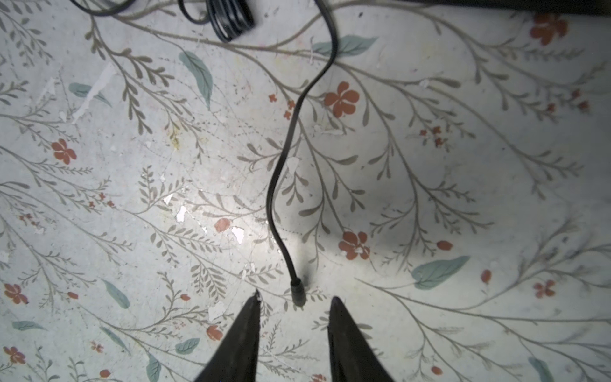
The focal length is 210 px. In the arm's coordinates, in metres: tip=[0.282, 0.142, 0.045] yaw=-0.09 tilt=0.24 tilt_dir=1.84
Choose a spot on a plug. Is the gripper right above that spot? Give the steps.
Plug: at (298, 293)
Spot straight below the gripper: (297, 264)
Offset right in the image ≈ 0.002 m
Offset up in the image ≈ -0.017 m
Image right, in the arm's axes = (cos(yaw), sin(yaw)) = (cos(-0.09), sin(-0.09)) = (0.996, -0.090)
Image up, in the arm's axes = (-sin(yaw), cos(yaw)) = (0.090, 0.996)
Move = offset right * image right + offset up * image up = 0.002 * (0.996, -0.090) + (-0.017) * (0.090, 0.996) = (0.000, -0.017) m
New position = tip + move = (0.282, 0.142) + (0.000, -0.017) = (0.282, 0.125) m
Distance to move = sqrt(0.000^2 + (-0.017)^2) = 0.017 m
Lined up (within 0.02 m)? 0.017 < 0.02, so yes
